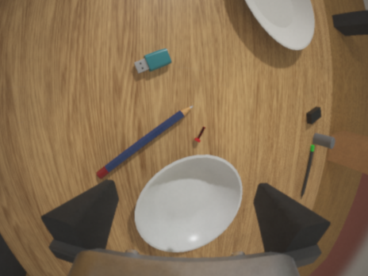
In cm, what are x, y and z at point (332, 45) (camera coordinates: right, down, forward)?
(155.3, -96.8, 131.3)

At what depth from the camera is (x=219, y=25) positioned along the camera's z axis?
0.195 m

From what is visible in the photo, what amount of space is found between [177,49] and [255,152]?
17.9 cm

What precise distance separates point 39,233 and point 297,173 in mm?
450

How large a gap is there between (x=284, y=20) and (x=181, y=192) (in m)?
0.308

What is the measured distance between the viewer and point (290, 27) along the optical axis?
0.231m

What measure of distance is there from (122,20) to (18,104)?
141 mm

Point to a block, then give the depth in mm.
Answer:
[313, 115], 285 mm

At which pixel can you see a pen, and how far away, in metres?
[307, 171], 0.325 metres

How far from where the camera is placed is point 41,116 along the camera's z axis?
14.8 centimetres

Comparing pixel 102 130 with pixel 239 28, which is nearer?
pixel 102 130

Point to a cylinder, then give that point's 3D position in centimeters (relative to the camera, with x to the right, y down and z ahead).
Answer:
[323,140], at (27.6, 0.6, 29.1)

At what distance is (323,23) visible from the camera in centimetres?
27.5

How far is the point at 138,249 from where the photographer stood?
223mm

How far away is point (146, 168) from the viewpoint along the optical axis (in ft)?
0.666

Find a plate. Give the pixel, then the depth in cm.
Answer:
[284, 16], 22.4 cm

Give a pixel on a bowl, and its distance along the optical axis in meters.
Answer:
(189, 203), 0.230 meters

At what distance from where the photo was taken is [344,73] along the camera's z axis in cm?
148.9

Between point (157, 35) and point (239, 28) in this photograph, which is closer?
point (157, 35)

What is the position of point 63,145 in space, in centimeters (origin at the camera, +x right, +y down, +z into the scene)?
(-12.5, 0.8, 16.4)

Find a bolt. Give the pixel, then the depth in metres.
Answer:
(200, 134), 0.213 metres

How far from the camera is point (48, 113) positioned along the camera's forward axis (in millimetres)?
151

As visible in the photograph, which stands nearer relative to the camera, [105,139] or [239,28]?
[105,139]
